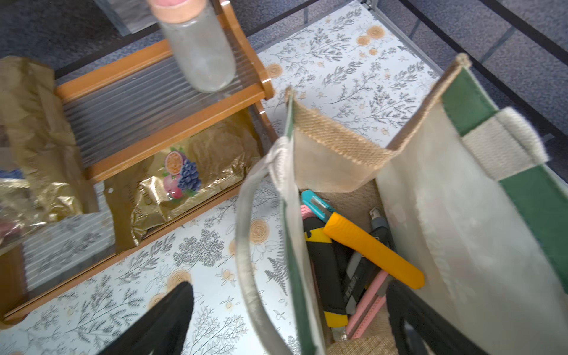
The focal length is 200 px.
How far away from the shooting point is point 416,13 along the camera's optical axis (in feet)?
1.622

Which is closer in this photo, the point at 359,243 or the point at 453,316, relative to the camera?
the point at 453,316

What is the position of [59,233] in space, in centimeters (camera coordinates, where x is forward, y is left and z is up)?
(35.4, 40.5, -9.5)

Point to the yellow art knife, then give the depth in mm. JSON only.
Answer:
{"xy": [373, 250], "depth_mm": 279}

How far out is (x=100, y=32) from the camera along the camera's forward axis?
0.323 metres

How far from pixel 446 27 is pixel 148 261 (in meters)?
0.759

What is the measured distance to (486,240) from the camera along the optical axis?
165mm

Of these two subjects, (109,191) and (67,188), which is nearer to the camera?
(67,188)

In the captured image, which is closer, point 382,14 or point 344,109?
point 344,109

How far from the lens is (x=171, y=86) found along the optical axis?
0.255 metres

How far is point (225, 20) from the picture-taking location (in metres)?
0.246

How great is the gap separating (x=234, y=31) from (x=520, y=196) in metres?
0.299

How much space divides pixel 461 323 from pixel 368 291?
0.375 feet

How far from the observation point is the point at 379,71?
17.62 inches

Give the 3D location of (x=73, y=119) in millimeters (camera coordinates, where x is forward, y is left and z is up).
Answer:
(247, 265, 66)

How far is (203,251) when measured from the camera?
0.338 meters

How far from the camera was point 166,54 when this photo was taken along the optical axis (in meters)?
0.267

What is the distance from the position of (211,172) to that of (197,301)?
0.632ft

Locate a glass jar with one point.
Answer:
(197,46)
